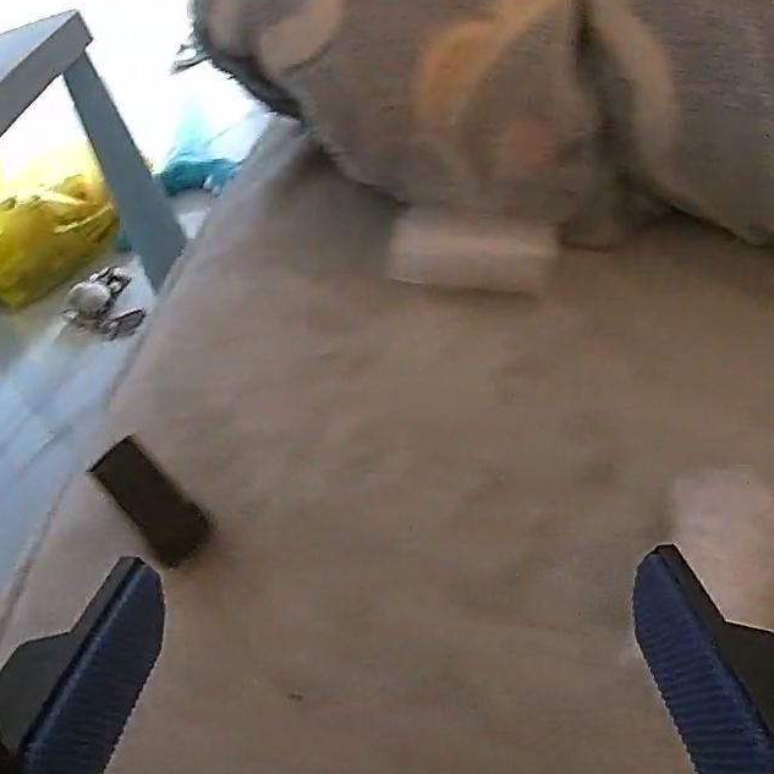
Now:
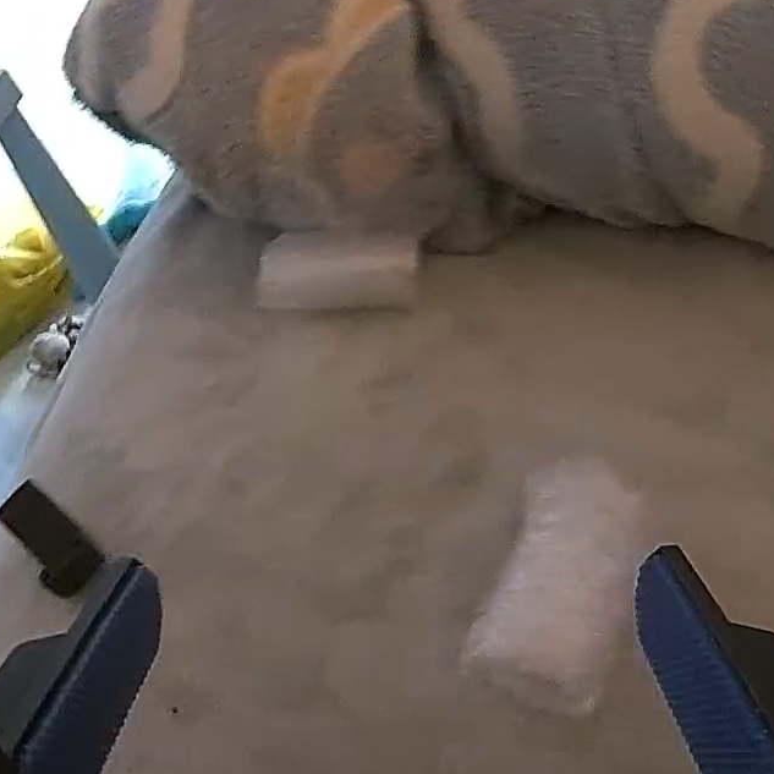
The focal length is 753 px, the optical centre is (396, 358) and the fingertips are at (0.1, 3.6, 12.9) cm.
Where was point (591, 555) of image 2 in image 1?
[746, 563]
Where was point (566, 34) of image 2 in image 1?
[729, 45]
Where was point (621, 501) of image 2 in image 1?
[773, 514]
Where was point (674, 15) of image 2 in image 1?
out of view
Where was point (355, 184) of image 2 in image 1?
[502, 164]
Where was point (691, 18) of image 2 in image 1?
out of view
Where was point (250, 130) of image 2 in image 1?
[404, 94]
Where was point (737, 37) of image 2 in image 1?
out of view
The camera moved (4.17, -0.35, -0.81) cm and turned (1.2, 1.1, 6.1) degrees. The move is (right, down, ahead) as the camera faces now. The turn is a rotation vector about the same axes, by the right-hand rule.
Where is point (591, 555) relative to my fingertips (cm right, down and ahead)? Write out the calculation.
Same point in image 1: (746, 563)
Lens distortion: too large to triangulate
Depth ≈ 17.8 cm
Right of the camera ≈ 4.8 cm
Down from the camera ≈ 4.9 cm
From the fingertips = (right, down, depth) - fingertips = (4.8, 4.9, 17.8) - (0.1, 3.6, 12.9) = (4.7, 1.3, 4.9) cm
Between the fingers? no
